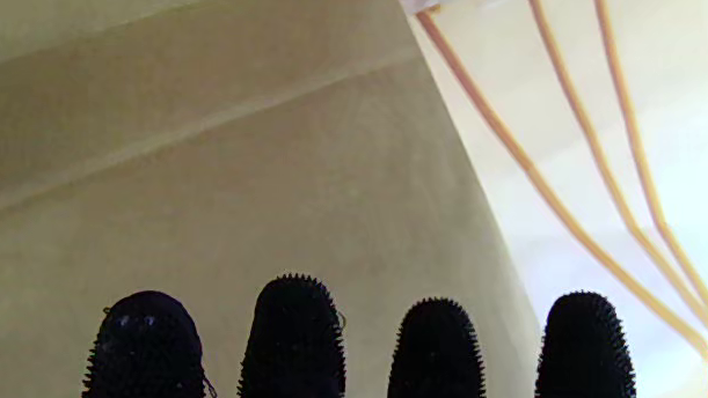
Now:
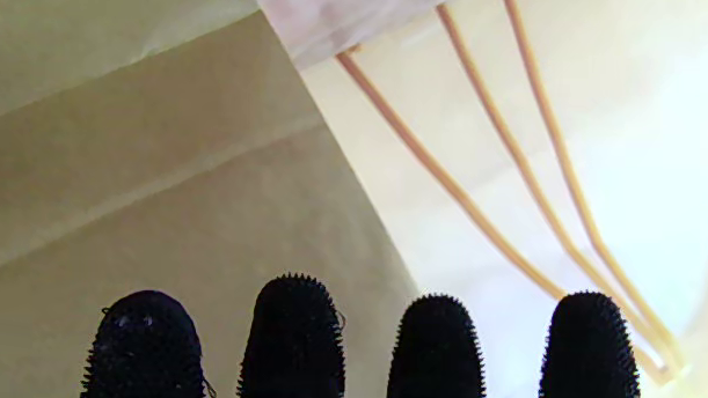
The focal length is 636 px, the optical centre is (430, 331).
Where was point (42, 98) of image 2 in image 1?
[162, 10]
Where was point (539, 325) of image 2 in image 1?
hidden
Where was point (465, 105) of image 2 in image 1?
[539, 75]
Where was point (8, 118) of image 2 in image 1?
[130, 26]
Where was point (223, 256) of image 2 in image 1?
[319, 176]
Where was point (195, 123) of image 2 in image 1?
[301, 46]
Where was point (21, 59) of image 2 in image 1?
out of view
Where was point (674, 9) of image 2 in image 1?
out of view
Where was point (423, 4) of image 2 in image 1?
out of view
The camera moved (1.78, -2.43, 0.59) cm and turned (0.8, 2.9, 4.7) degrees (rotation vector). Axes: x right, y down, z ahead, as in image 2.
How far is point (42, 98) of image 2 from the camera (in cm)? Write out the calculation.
Match in image 1: (162, 10)
Lens distortion: small
Without the rotation = (162, 10) rotated by (-0.8, -2.9, -4.7) degrees = (99, 38)
Parallax in y = 38 - 98 = -60 px
Pixels from centre = 38 - 331 = -293 px
Depth = (focal length * move down - pixels from centre * move ahead) / parallax = (636 * (-2.43) - (-293) * 0.59) / (-60) = (-1545.48 - (-172.87)) / (-60) = -1372.61 / (-60) = 22.9 cm
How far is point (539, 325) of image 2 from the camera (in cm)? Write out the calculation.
Match in image 1: hidden, so can't triangulate
Depth by eye: about 54.6 cm
